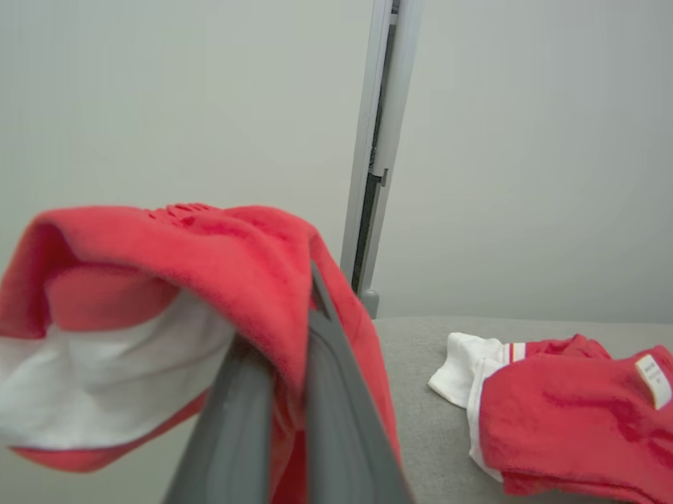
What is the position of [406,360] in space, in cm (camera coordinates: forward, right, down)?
(39.6, 7.6, 12.2)

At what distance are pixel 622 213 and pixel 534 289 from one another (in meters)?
0.236

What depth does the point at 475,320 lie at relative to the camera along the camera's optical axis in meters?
0.507

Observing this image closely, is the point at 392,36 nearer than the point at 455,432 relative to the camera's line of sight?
No

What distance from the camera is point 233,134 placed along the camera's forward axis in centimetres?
57.0

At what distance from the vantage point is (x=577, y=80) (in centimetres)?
64.3

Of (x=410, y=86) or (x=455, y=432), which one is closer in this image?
(x=455, y=432)

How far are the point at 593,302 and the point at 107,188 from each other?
110.1 centimetres

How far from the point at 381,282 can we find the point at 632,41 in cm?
62.1

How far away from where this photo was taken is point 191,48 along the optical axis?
1.651 ft

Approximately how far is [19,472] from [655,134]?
1.340 metres

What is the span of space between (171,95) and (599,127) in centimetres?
77.9

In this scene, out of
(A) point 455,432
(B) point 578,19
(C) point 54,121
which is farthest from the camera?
(B) point 578,19

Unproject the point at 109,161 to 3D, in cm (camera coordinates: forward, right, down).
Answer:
(54.1, -39.0, -15.7)

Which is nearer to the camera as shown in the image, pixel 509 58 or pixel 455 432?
pixel 455 432

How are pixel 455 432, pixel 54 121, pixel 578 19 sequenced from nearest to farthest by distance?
pixel 455 432 < pixel 54 121 < pixel 578 19

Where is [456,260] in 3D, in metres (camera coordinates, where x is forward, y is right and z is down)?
(0.770, 0.253, 0.017)

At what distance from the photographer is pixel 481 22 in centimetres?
57.3

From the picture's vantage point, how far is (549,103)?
652 millimetres

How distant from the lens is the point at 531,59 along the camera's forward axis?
61.3 cm

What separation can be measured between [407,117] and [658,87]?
19.02 inches

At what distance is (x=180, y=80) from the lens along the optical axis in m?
0.518

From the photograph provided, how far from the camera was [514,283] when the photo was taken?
0.824 meters
